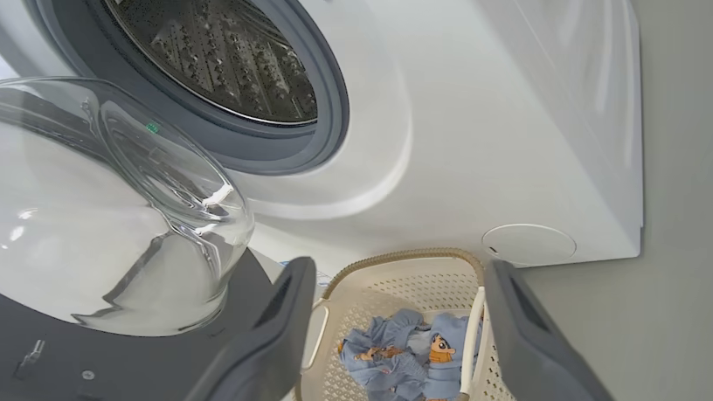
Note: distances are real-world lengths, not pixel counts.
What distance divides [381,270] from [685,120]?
432mm

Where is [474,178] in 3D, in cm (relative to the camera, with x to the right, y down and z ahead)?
(11.3, -2.0, 40.3)

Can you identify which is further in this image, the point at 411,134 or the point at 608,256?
the point at 608,256

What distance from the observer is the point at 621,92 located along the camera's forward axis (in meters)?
0.480

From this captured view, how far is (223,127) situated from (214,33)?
0.142 metres

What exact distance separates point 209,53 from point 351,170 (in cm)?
27.0

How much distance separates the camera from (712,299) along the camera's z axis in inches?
15.07

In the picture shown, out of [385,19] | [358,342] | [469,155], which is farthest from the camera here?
[358,342]

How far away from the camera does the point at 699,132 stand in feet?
1.577

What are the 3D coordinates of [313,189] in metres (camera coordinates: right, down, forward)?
(-0.053, -0.014, 0.550)

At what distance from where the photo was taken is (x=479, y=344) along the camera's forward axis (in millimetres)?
404

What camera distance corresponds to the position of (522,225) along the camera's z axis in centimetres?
44.5

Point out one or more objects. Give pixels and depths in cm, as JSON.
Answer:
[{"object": "basket", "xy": [404, 255], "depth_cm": 54.9}, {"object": "clothes", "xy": [396, 362], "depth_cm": 50.4}]

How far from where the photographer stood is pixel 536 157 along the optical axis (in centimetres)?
35.3

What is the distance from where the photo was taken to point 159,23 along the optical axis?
0.555 m

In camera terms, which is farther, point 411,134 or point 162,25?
point 162,25

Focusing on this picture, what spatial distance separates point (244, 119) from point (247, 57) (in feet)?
0.351

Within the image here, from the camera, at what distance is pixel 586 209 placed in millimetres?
388
